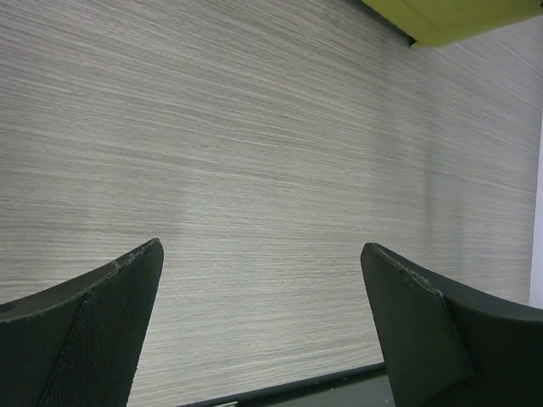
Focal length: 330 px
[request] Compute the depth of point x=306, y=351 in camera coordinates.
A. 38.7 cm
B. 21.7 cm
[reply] A. 38.7 cm
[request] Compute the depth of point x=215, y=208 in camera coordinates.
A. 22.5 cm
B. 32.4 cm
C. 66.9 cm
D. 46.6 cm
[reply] B. 32.4 cm
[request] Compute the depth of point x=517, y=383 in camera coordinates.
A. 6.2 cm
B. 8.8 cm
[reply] A. 6.2 cm
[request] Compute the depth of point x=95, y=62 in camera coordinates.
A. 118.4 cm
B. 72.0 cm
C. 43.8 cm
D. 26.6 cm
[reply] D. 26.6 cm
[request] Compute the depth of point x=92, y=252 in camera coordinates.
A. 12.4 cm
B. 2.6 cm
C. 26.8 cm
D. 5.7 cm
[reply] C. 26.8 cm
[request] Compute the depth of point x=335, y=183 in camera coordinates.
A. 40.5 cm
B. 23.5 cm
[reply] A. 40.5 cm
